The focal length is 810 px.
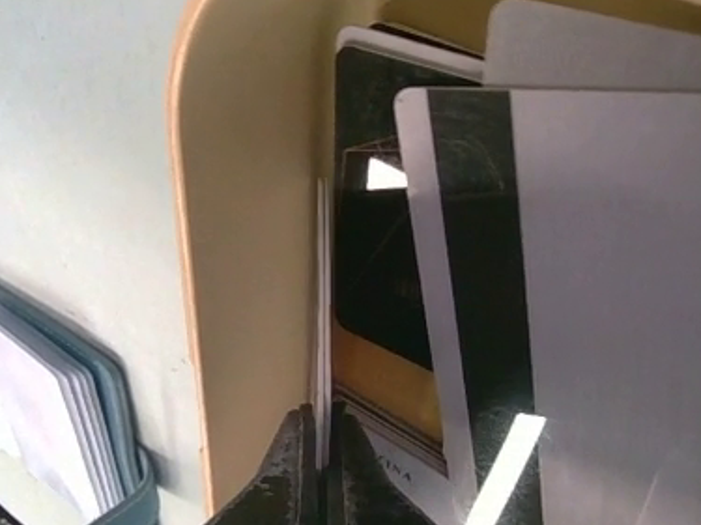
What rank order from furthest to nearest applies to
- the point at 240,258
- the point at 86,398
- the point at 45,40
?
the point at 86,398
the point at 45,40
the point at 240,258

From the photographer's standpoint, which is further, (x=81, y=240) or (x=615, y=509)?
(x=81, y=240)

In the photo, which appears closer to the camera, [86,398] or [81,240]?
[81,240]

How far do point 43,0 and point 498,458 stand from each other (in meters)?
0.144

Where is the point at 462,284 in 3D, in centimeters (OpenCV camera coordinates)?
(1.9, 0.4, 14.0)

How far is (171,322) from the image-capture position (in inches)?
8.94

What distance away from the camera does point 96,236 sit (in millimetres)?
228

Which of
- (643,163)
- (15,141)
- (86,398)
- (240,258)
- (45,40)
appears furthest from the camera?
(86,398)

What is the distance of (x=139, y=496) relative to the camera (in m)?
0.273

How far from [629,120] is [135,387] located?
19.6 centimetres

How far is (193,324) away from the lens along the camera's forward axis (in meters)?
0.136

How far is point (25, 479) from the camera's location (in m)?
0.391

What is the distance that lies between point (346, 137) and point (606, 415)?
0.213 feet

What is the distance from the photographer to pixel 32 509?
0.412 metres

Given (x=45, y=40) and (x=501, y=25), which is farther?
(x=45, y=40)

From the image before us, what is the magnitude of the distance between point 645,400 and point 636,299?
1.8 cm

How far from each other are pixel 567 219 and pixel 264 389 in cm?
7.0

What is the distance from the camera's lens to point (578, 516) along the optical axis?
0.147 m

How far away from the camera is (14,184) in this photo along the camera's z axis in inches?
9.56

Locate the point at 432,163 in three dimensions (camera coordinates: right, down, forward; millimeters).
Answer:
(13, -16, 132)

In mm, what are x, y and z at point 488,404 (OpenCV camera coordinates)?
(25, 26, 147)

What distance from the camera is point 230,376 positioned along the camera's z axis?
14.9 cm

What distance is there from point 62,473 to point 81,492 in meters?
0.011
